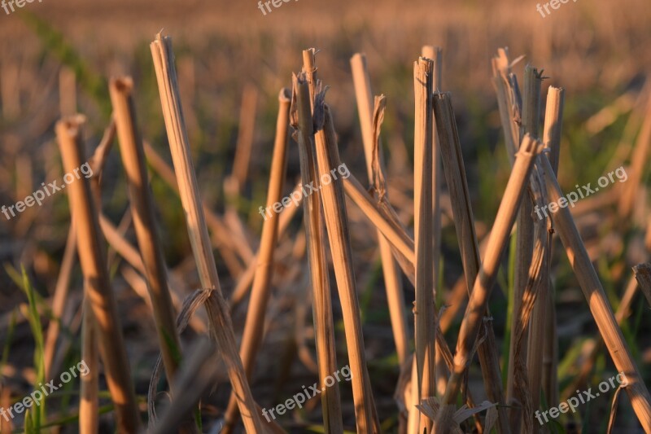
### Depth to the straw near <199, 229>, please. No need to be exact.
approximately 26 cm

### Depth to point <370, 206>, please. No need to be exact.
approximately 27 cm

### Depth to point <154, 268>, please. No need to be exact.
approximately 25 cm

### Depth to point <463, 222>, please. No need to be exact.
approximately 25 cm

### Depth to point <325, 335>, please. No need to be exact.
approximately 26 cm

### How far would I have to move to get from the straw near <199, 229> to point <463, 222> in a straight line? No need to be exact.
approximately 7 cm

